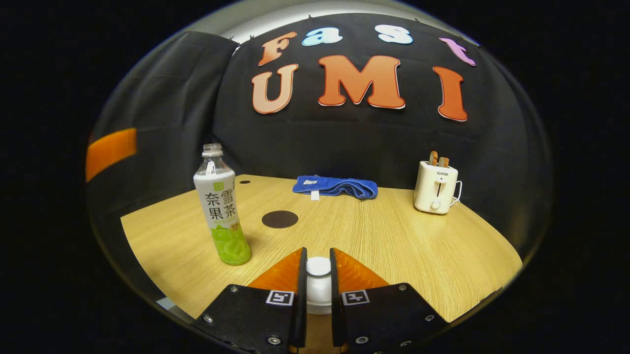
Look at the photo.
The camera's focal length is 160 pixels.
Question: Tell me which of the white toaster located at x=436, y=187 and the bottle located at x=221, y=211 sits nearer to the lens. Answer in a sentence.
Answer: The bottle is in front.

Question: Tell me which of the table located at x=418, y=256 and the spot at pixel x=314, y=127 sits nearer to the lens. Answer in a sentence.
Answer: The table located at x=418, y=256 is in front.

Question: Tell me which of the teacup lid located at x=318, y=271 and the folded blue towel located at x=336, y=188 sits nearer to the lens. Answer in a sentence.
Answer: The teacup lid is in front.

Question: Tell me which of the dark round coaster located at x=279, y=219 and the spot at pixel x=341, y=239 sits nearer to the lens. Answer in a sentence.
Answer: The spot at pixel x=341, y=239 is in front.

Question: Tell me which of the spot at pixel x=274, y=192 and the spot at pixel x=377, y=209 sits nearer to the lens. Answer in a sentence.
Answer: The spot at pixel x=377, y=209 is in front.

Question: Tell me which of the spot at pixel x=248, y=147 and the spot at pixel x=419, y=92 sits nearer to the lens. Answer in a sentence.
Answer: The spot at pixel x=419, y=92 is in front.

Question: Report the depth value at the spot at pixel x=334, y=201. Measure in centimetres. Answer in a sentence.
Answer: I'd say 49.5 cm.

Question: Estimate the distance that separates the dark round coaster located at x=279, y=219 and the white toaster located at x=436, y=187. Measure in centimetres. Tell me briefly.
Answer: approx 42.4 cm

